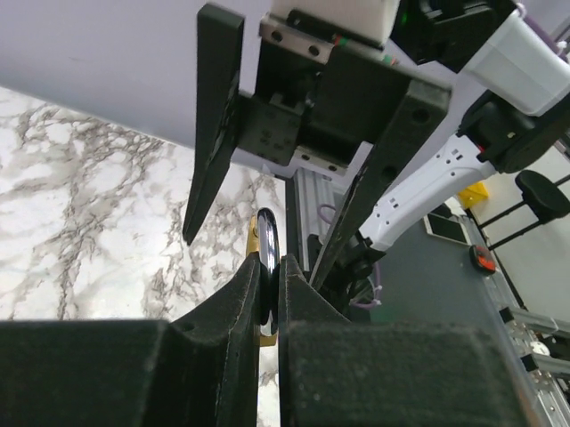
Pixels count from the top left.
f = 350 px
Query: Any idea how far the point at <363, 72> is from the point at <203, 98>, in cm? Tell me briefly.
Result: About 8.1 cm apart.
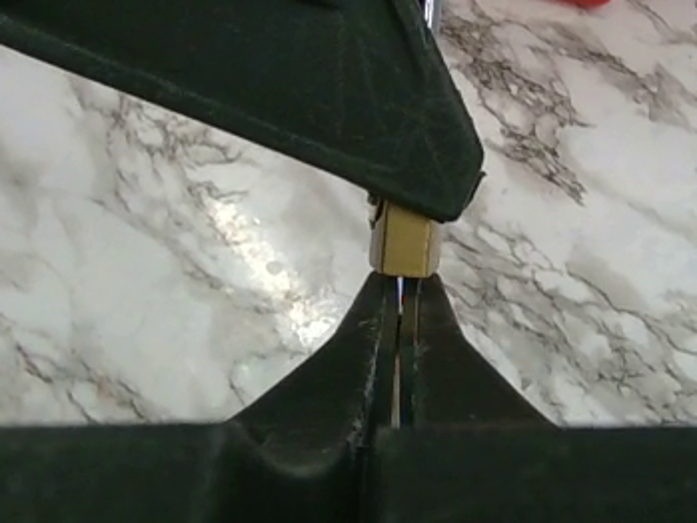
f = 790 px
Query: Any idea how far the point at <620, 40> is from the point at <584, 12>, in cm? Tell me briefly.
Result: About 3.3 cm apart.
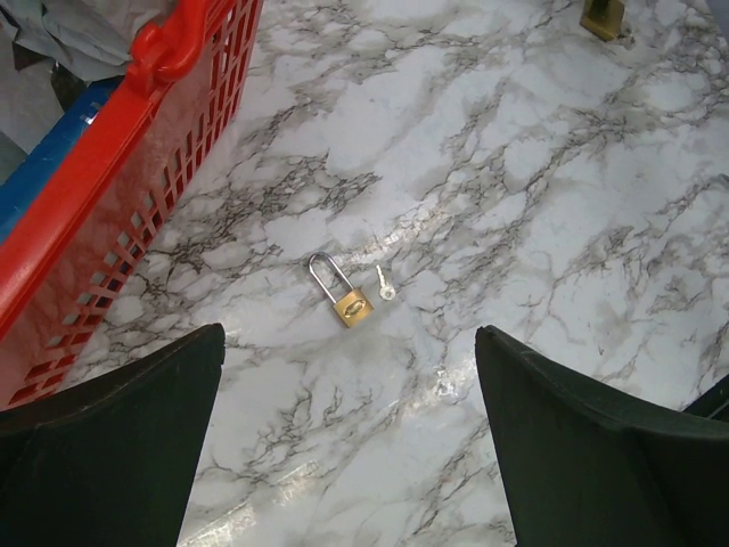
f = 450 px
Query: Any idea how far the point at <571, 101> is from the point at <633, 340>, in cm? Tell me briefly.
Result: About 28.3 cm apart.
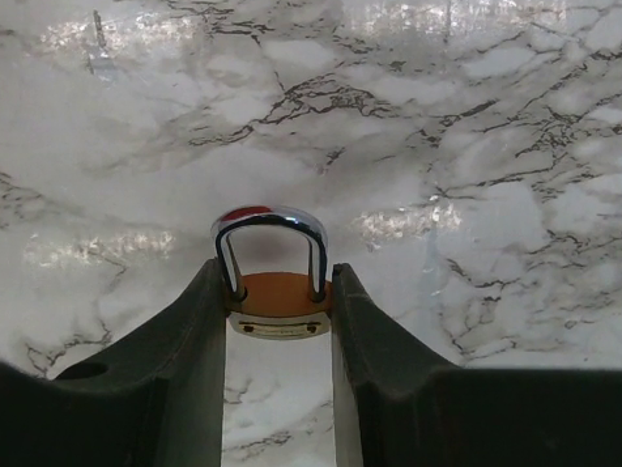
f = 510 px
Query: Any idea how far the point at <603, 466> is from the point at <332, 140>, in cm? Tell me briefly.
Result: About 14.8 cm apart.
